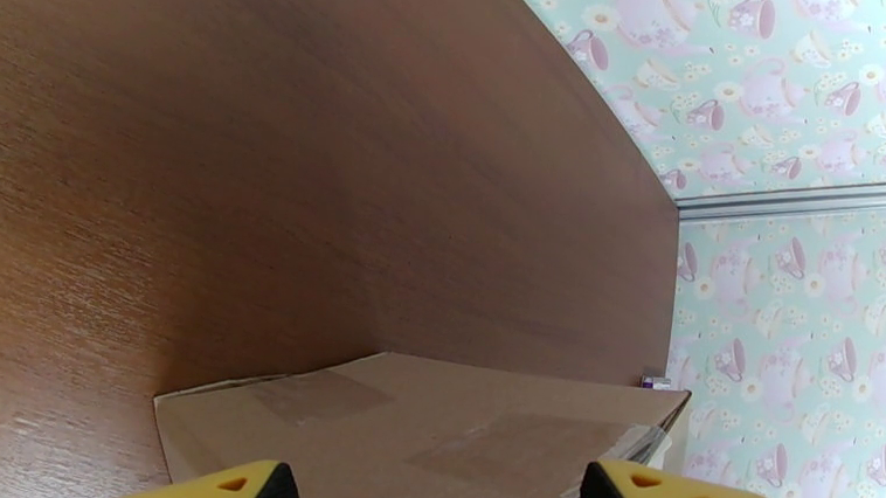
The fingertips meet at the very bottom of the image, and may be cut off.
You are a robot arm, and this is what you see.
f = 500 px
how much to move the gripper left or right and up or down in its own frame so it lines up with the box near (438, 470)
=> 0.3 cm to the left / 2.1 cm down.
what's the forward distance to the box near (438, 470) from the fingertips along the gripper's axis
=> 1.8 cm.
